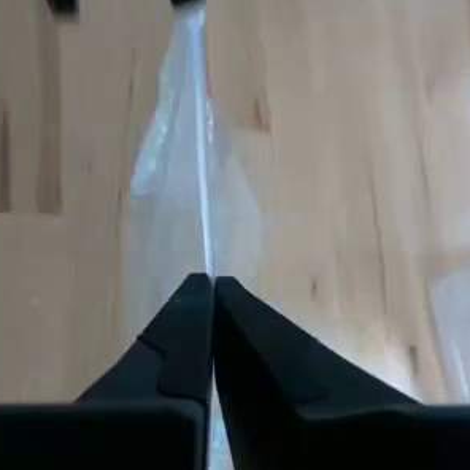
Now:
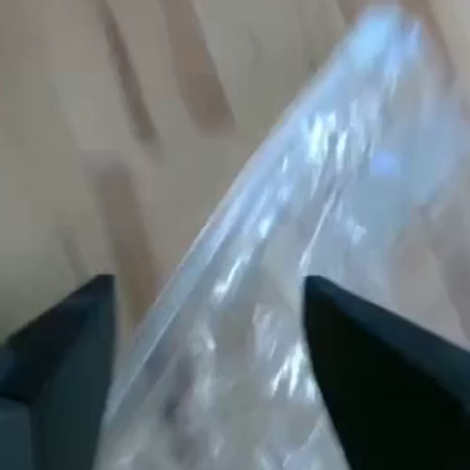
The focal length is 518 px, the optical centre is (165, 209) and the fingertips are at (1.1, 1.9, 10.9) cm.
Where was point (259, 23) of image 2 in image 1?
[96, 156]
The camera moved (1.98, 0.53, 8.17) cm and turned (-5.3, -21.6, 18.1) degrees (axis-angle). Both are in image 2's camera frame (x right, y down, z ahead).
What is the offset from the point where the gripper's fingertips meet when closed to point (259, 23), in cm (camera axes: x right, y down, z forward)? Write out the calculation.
Same point in image 1: (96, 156)
Lens distortion: small
Without the rotation = (96, 156) rotated by (5.3, 21.6, -18.1) degrees = (270, 99)
Disparity in y = 99 - 23 = 76 px
Pixels from centre = 99 - 209 = -110 px
Depth = (focal length * move down - pixels from centre * move ahead) / disparity = (518 * 0.53 - (-110) * 8.17) / 76 = (274.54 - (-898.7)) / 76 = 1173.24 / 76 = 15.4 cm
Right of the camera = (x - centre x) * depth / focal length = (259 - 165) * 15.4 / 518 = 2.8 cm
Down from the camera = (y - centre y) * depth / focal length = (23 - 209) * 15.4 / 518 = -5.5 cm
From the fingertips = (right, down, depth) - fingertips = (2.8, -5.5, 15.4) - (1.1, 1.9, 10.9) = (1.7, -7.4, 4.5) cm
Between the fingers? no
